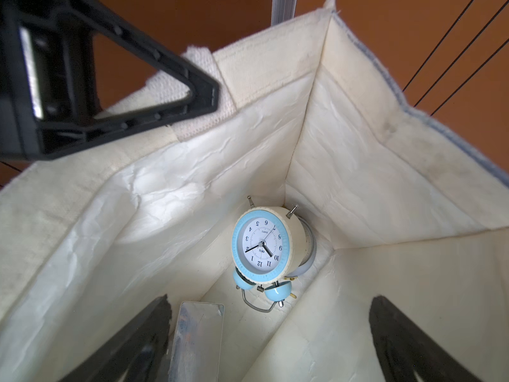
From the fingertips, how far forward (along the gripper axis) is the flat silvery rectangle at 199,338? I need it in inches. Around 3.9 inches forward.
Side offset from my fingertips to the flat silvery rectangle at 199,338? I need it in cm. 9.1 centimeters to the left.
